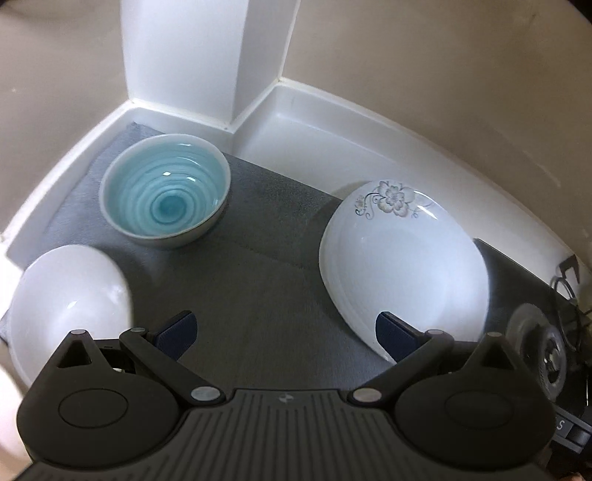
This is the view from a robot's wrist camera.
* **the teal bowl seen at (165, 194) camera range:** 27 cm
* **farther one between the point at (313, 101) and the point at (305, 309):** the point at (313, 101)
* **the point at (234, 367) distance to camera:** 21 cm
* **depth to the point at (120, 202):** 23 cm
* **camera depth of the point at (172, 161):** 26 cm
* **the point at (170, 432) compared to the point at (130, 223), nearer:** the point at (170, 432)
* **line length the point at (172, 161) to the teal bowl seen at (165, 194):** 4 cm
